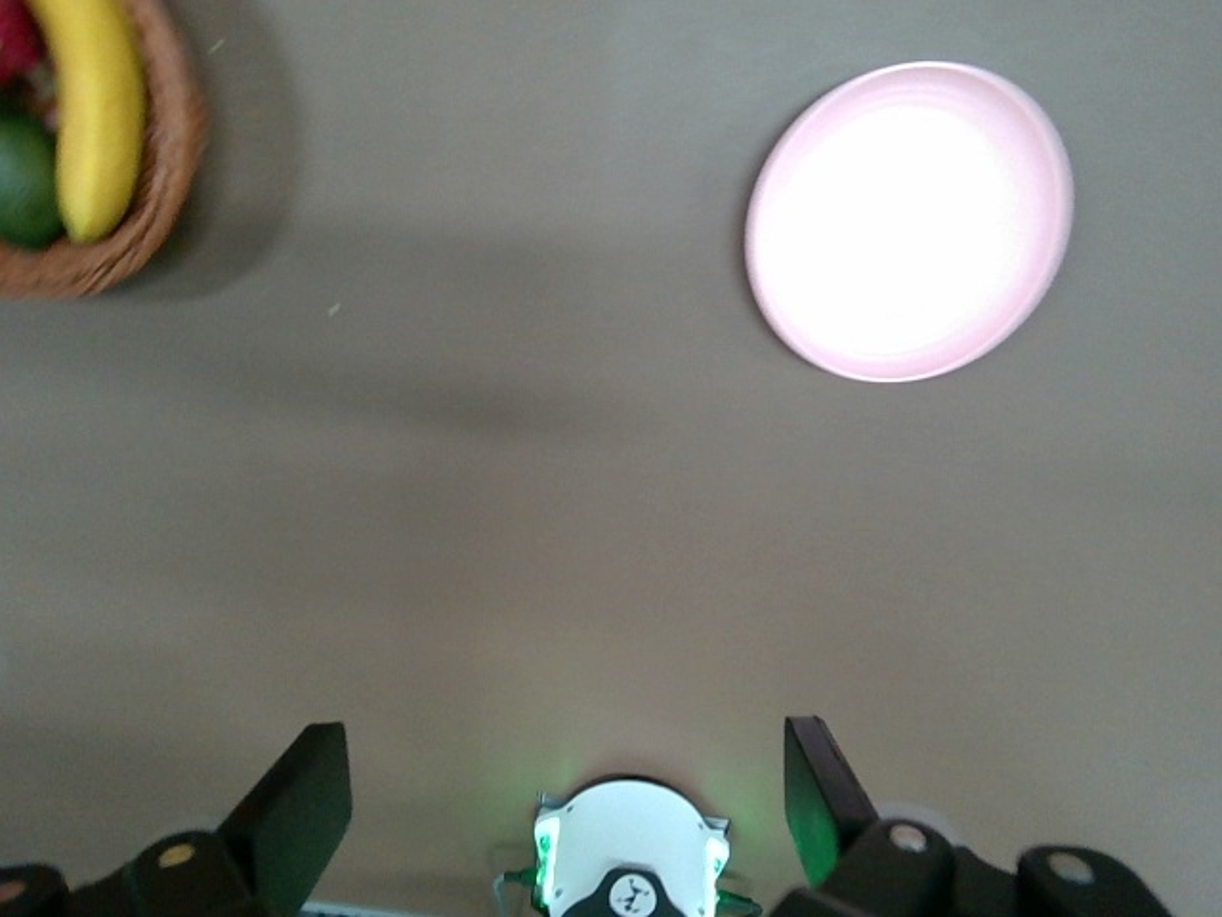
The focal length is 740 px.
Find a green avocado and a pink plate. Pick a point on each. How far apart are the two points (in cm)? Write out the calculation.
Green avocado: pixel (31, 224), depth ≈ 47.5 cm
Pink plate: pixel (909, 218), depth ≈ 48.5 cm
Offset in the image plane ≈ 57.3 cm
Depth offset = 48.5 - 47.5 = 1.0 cm
Total distance = sqrt(offset in the image plane^2 + depth offset^2) = sqrt(57.3^2 + 1.0^2) = 57.3 cm
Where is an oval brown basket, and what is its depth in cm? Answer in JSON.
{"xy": [62, 272], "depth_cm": 48.7}
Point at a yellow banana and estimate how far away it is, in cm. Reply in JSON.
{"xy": [90, 33], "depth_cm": 42.3}
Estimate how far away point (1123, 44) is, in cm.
44.4
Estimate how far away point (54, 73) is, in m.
0.450
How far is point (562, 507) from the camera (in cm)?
59.3
